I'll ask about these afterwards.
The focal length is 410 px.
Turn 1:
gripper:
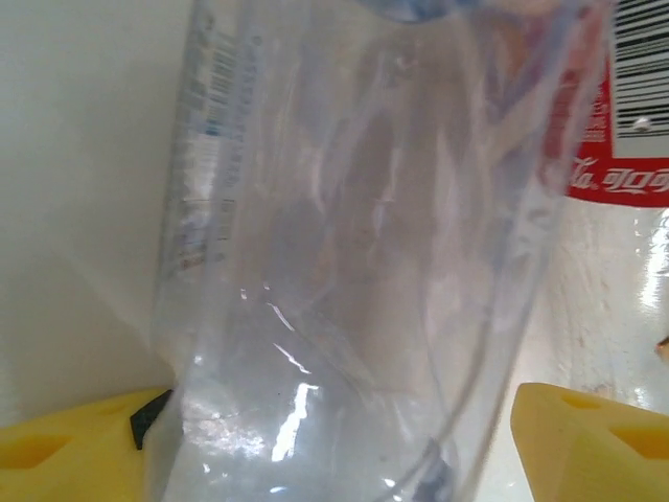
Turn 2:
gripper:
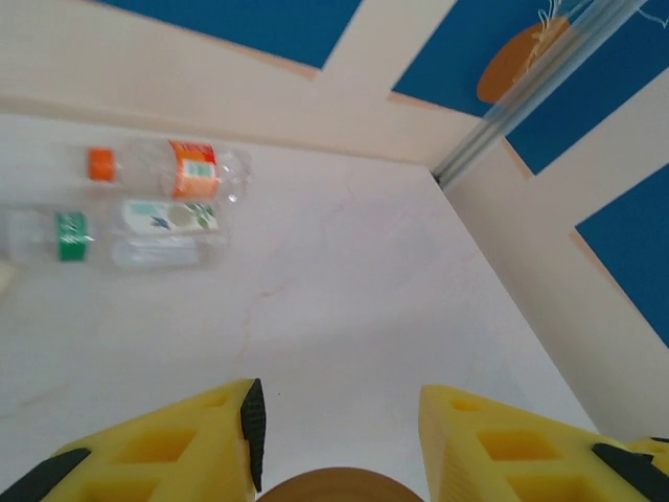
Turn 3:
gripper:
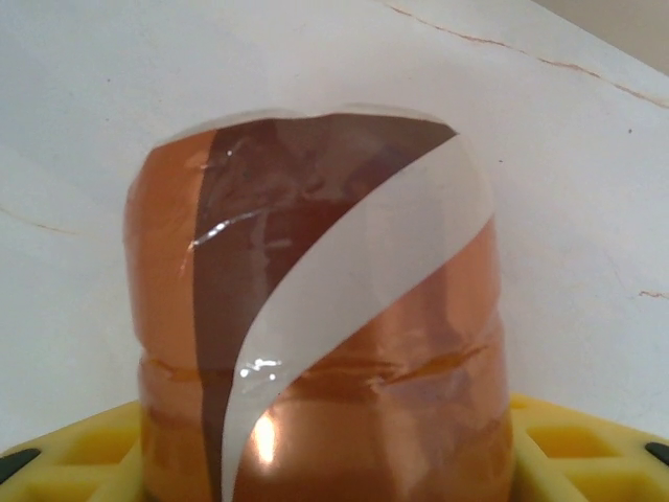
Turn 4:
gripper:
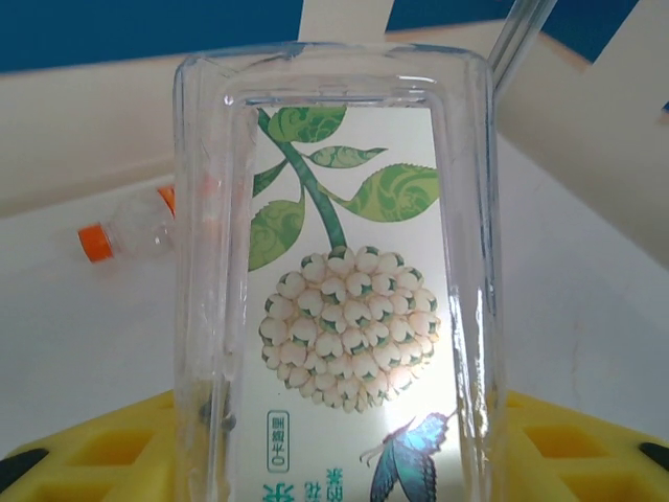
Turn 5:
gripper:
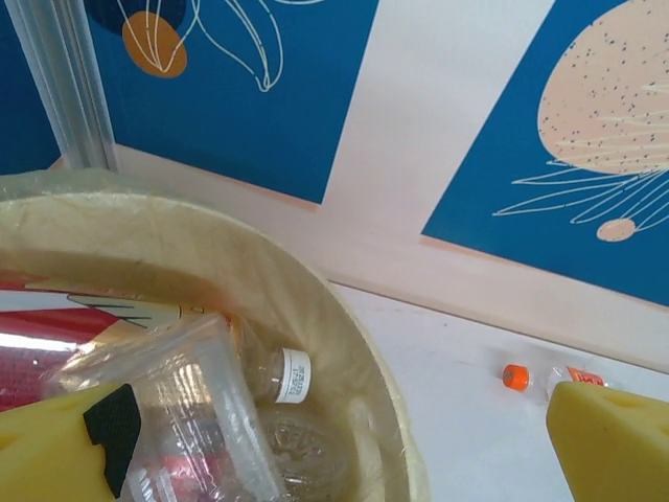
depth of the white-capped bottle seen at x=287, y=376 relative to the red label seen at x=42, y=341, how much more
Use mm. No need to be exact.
41 mm

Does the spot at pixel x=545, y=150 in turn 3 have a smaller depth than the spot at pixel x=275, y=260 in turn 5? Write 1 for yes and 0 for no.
1

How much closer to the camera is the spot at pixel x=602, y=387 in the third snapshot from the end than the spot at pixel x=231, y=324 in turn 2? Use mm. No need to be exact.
281 mm

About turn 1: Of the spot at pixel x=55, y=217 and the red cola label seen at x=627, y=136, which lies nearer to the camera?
the spot at pixel x=55, y=217

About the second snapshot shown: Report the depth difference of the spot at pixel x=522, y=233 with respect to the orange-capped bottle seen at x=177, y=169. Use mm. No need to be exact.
345 mm

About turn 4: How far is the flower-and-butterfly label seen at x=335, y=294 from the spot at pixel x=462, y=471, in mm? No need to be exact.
30 mm

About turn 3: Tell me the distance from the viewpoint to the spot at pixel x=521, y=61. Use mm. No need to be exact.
123 mm

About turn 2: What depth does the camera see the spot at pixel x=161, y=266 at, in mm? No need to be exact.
384 mm

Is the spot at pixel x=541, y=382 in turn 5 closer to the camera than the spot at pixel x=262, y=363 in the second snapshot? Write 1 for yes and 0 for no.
0

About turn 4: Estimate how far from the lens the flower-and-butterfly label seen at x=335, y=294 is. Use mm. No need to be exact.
57 mm

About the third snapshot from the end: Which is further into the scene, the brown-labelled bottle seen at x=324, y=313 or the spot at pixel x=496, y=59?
the spot at pixel x=496, y=59

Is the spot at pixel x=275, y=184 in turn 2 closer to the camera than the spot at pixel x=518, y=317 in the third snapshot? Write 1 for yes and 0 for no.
0

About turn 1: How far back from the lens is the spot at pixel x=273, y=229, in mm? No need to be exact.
89 mm

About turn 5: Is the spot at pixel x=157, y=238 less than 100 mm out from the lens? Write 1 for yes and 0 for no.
0

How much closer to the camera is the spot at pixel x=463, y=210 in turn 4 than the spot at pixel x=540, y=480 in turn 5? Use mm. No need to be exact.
408 mm

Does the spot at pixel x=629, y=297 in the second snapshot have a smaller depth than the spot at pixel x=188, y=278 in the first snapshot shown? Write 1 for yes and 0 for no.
0

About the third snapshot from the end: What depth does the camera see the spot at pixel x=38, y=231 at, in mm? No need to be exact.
104 mm

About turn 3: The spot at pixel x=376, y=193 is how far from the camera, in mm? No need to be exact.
63 mm

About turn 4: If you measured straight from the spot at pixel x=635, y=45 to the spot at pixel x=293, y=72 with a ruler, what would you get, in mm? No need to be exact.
667 mm

